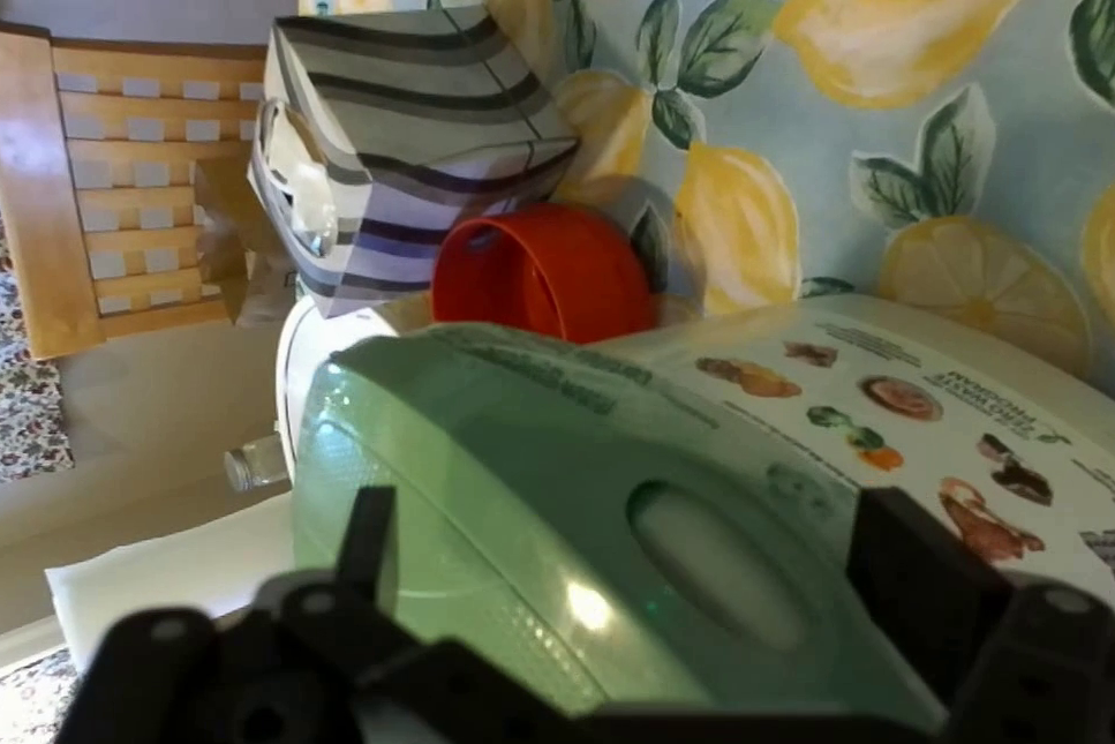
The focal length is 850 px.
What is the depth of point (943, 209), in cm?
31.2
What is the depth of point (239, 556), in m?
0.848
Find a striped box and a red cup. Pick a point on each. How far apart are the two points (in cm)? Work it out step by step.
Striped box: pixel (411, 99), depth ≈ 40.5 cm
Red cup: pixel (543, 269), depth ≈ 39.3 cm
Difference in the image plane ≈ 10.4 cm
Depth difference = 40.5 − 39.3 = 1.2 cm
Straight-line distance = √(difference in the image plane² + depth difference²) = √(10.4² + 1.2²) = 10.5 cm
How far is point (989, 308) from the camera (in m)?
0.309
